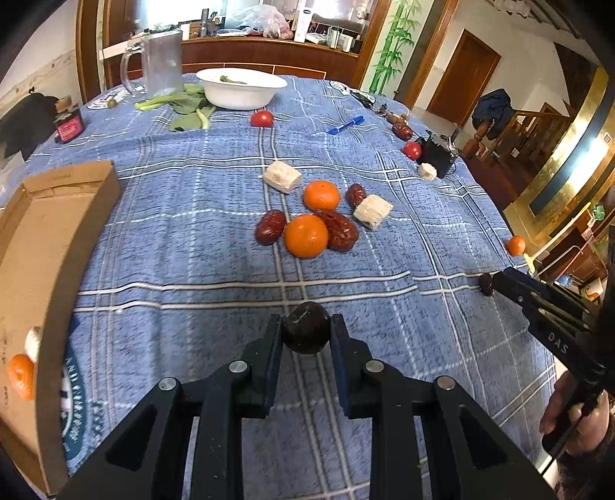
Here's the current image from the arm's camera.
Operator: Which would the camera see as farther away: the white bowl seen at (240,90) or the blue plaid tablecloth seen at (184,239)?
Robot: the white bowl
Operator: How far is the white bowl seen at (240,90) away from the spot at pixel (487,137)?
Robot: approx. 3252 mm
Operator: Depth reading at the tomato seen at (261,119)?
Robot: approx. 277 mm
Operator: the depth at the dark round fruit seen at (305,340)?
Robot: approx. 107 mm
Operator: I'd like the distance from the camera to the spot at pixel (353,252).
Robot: approx. 201 mm
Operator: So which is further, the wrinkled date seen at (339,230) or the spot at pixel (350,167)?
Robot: the spot at pixel (350,167)
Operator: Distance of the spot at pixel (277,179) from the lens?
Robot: approx. 210 mm
